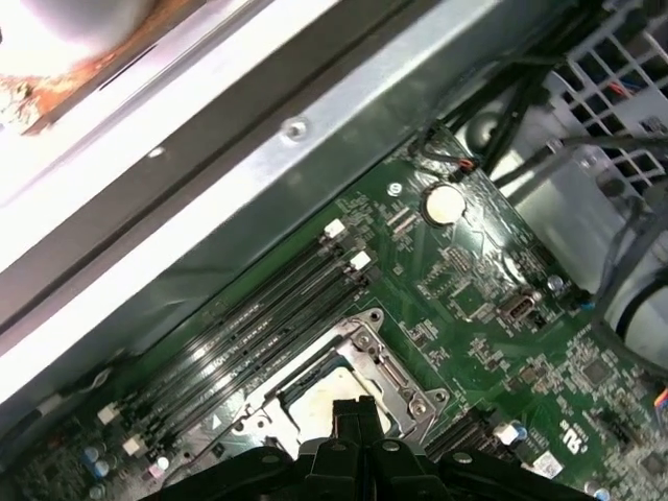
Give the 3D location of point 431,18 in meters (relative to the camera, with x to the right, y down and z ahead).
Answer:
(0.018, -0.043, 0.075)

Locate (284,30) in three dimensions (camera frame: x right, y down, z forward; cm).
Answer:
(-2.8, -13.4, 24.6)

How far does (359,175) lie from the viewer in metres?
0.220

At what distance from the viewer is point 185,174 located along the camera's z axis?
0.242 feet

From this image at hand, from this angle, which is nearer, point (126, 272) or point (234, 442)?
point (126, 272)

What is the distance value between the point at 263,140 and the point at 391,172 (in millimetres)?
159

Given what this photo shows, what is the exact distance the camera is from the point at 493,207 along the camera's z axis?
22.5cm

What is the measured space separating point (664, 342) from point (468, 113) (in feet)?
0.572

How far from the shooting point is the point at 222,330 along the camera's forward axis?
22.1 cm

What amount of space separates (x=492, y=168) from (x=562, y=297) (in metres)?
0.081

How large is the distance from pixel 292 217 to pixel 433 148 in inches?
3.50

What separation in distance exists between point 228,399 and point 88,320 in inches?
6.32

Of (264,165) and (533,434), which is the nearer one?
(264,165)

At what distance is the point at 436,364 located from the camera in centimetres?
22.3

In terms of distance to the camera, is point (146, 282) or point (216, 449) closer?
point (146, 282)

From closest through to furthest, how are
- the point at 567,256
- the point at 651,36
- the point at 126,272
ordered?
the point at 126,272 → the point at 651,36 → the point at 567,256

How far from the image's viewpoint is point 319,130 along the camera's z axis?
7.5 cm

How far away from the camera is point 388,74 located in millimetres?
75

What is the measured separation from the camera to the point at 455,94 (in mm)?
216

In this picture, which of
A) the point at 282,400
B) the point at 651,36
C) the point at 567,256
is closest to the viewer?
the point at 651,36

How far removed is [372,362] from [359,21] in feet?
0.569

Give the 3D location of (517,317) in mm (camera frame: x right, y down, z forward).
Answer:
(100, 34, 223)

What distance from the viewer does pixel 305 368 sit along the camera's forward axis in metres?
0.220
